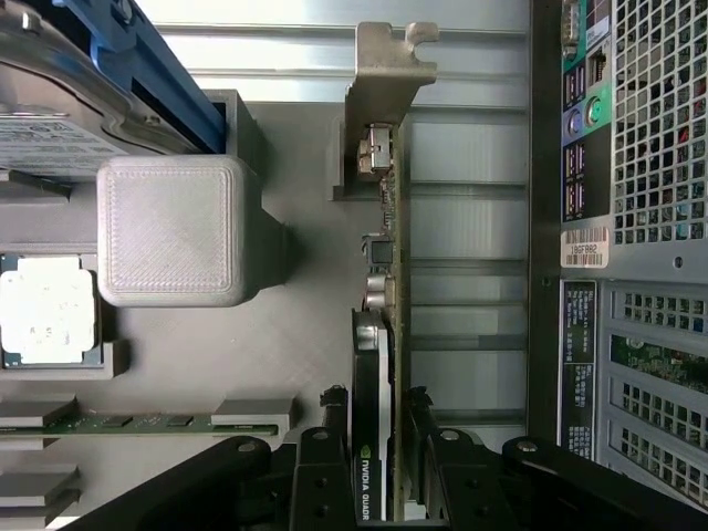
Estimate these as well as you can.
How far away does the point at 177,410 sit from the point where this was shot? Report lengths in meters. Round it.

Somewhere near 0.22 meters.

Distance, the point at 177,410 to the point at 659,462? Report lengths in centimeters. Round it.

Roughly 22 centimeters in a straight line.

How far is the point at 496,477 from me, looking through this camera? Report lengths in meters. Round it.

The camera is 0.08 meters from the point at 496,477.

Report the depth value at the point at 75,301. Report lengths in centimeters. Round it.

Estimated at 20 centimeters.

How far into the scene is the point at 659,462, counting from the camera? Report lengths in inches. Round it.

Somewhere near 7 inches.

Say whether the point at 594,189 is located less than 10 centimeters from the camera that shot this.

no

